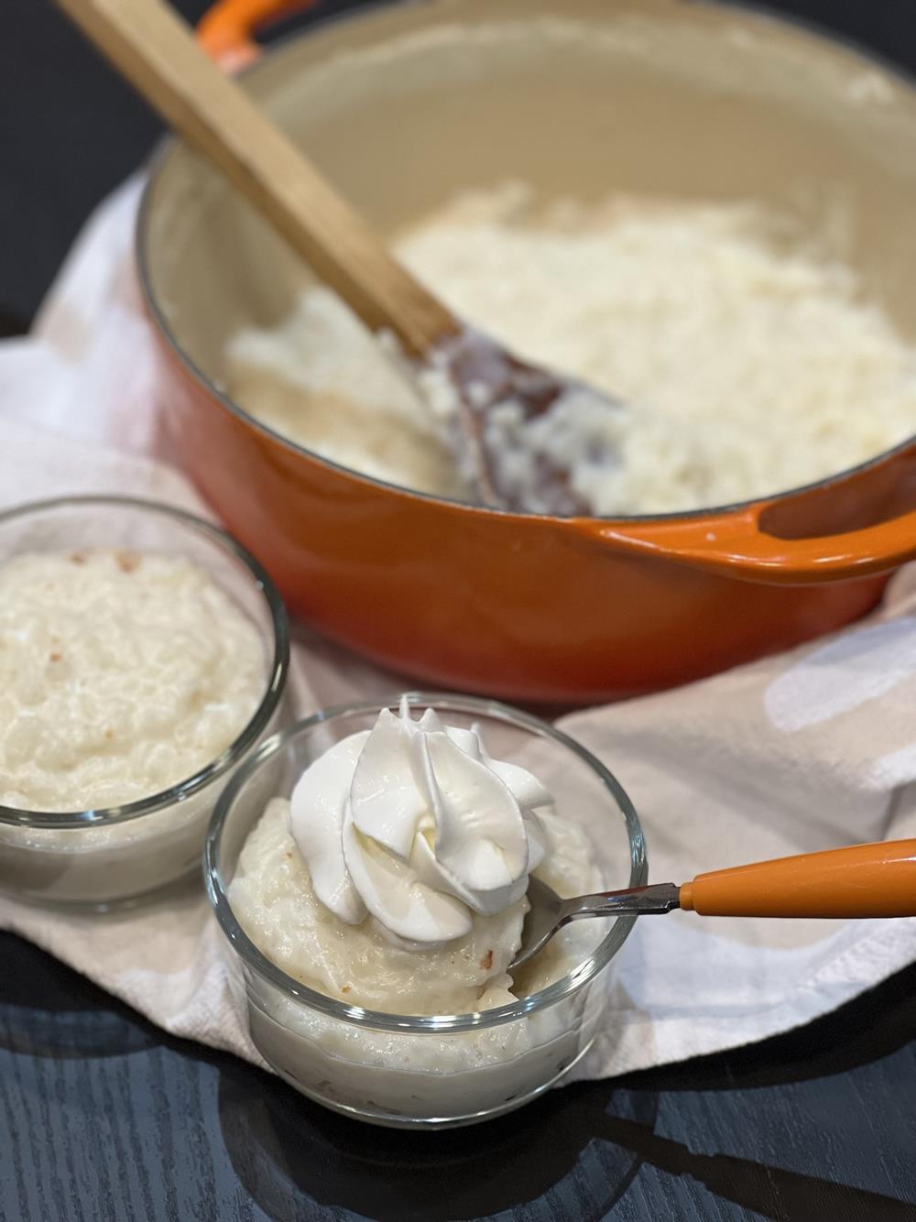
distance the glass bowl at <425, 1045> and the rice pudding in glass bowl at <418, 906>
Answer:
My estimate is 31mm.
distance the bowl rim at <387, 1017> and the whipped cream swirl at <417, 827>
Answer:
My estimate is 43mm.
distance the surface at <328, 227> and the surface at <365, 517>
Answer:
My estimate is 125mm.
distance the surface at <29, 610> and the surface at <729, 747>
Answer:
My estimate is 192mm.
